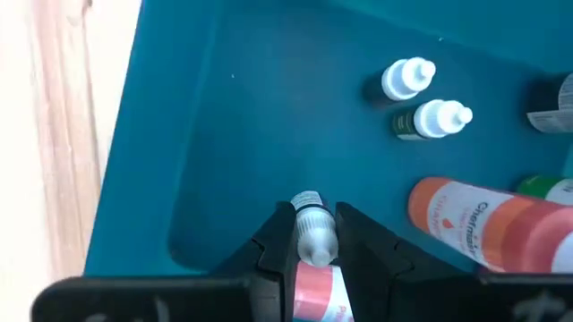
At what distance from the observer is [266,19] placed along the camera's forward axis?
155 millimetres

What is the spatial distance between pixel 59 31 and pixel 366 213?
191mm

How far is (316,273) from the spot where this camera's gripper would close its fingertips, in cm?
4.7

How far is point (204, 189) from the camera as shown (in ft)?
0.526

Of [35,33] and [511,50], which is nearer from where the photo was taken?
[35,33]

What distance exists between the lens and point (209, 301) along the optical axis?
36 mm

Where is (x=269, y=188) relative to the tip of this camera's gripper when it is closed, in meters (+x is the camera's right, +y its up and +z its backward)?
(-0.020, 0.004, -0.056)

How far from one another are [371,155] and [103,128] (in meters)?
0.148

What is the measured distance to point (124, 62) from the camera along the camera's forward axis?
0.492 ft

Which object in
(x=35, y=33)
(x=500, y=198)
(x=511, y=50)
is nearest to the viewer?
(x=500, y=198)

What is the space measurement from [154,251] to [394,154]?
0.146m

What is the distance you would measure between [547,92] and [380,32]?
10.4 centimetres

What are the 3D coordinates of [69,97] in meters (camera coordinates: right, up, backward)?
(-0.112, 0.034, -0.148)

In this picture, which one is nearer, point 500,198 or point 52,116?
point 500,198

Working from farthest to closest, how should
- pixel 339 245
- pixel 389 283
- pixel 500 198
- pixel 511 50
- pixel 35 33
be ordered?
1. pixel 511 50
2. pixel 35 33
3. pixel 500 198
4. pixel 339 245
5. pixel 389 283

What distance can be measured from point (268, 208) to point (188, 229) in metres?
0.046

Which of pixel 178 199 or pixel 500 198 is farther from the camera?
pixel 178 199

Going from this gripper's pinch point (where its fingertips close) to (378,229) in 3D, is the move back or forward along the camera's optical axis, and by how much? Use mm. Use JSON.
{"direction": "back", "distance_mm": 28}

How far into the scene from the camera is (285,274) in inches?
2.52

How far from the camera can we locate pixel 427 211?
157 mm

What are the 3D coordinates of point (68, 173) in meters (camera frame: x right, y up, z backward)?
(-0.115, -0.006, -0.151)

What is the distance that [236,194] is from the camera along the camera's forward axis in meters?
0.163

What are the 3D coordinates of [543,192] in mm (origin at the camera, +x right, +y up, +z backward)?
(148, -17, -166)

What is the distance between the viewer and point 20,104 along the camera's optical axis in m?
0.146

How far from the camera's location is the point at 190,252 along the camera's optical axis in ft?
0.533

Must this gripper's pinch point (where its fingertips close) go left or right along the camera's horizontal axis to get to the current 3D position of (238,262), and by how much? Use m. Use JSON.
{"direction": "left", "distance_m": 0.021}

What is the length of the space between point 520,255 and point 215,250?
0.459 ft
